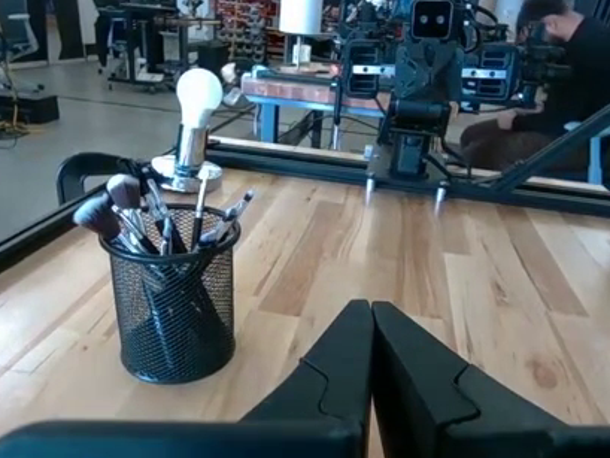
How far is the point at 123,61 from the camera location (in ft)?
16.873

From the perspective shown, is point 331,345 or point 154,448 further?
point 331,345

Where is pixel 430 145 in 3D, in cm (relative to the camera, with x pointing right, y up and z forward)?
(18.7, 12.4, 71.4)

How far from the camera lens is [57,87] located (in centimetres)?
482.9

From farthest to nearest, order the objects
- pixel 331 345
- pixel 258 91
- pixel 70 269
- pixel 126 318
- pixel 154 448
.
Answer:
pixel 258 91
pixel 70 269
pixel 126 318
pixel 331 345
pixel 154 448

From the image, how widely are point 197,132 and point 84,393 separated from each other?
0.414 meters

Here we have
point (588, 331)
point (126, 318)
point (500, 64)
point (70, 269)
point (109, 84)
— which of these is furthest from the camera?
point (109, 84)

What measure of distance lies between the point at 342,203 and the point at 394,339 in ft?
1.931

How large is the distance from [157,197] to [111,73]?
5.423 meters

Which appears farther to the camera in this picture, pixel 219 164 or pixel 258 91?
pixel 258 91

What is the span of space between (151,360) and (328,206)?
0.376 m

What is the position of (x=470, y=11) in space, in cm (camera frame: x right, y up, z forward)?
(18.7, 24.6, 54.0)

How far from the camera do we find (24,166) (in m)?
3.278

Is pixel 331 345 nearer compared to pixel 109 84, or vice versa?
pixel 331 345

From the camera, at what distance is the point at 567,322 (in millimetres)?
424

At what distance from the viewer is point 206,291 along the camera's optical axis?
1.034ft

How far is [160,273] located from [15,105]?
13.865 ft

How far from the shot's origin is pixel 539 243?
1.927 ft

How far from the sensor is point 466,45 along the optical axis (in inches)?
21.45

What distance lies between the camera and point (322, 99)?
1.745 metres

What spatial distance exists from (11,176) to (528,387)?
342.3cm

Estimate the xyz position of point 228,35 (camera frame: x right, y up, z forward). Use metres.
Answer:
(-0.766, 1.974, 5.027)

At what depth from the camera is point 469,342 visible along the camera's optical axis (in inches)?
15.34
